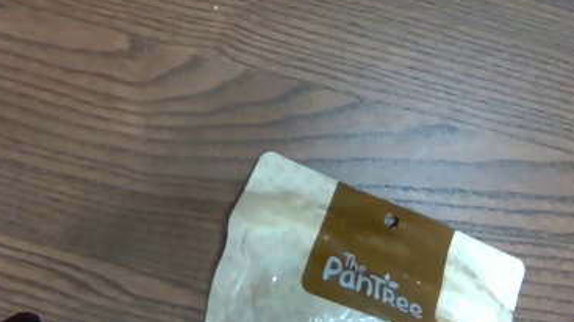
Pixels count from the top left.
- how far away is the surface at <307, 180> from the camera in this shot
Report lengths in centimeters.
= 27.7
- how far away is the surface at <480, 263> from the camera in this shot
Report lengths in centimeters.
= 27.0
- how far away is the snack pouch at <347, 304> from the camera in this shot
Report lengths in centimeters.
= 24.0
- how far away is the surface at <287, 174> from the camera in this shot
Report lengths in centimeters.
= 27.8
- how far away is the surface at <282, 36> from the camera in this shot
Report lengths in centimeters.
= 28.7
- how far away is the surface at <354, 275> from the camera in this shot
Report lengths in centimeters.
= 24.6
